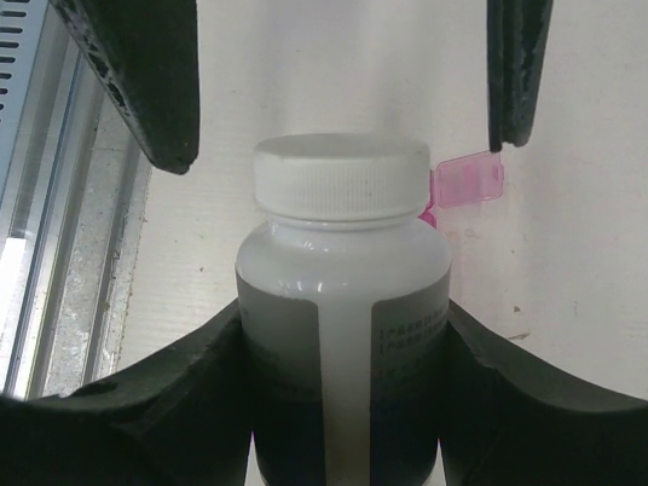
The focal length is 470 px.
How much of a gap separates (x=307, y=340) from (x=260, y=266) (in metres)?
0.018

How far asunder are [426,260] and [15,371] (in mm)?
279

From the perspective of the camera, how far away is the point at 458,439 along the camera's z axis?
103mm

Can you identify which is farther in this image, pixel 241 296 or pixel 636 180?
pixel 636 180

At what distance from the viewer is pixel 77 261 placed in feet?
0.957

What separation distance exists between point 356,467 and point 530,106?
84 mm

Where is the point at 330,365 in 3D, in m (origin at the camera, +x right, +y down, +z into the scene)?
(0.001, 0.025, 0.096)

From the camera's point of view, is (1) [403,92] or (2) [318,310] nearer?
(2) [318,310]

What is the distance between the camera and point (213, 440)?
0.306 ft

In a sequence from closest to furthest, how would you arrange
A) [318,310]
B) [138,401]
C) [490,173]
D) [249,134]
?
1. [138,401]
2. [318,310]
3. [490,173]
4. [249,134]

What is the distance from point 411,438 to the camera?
10.8 cm

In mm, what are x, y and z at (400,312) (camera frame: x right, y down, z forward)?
(16, 14, 95)

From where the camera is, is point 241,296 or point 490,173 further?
point 490,173

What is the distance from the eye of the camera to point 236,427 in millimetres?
110

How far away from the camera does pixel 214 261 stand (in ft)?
0.941

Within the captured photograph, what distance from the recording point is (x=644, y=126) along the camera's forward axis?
296mm

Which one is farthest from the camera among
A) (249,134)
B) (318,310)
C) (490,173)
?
(249,134)

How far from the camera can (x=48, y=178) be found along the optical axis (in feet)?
0.994

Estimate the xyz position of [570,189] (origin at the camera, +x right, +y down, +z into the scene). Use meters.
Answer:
(0.156, -0.034, 0.289)

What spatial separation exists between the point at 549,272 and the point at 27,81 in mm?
355

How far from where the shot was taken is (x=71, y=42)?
322 mm

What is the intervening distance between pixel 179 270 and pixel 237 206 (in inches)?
2.03

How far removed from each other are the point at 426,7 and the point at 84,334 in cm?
30.3
